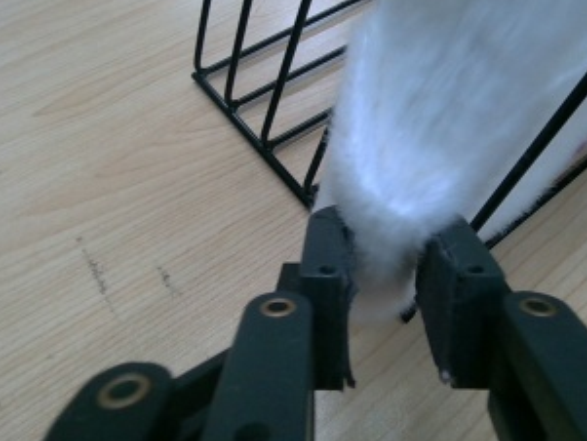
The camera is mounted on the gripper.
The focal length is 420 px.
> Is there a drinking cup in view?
No, there is no drinking cup in view.
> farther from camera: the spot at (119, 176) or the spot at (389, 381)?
The spot at (119, 176)
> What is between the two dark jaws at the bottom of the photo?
Part of a white, fluffy object is between the jaws.
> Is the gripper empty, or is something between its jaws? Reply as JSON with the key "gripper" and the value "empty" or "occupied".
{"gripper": "occupied"}
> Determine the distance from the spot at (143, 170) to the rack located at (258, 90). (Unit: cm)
6.6 centimetres
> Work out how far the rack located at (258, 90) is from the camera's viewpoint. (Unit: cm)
21.0 centimetres
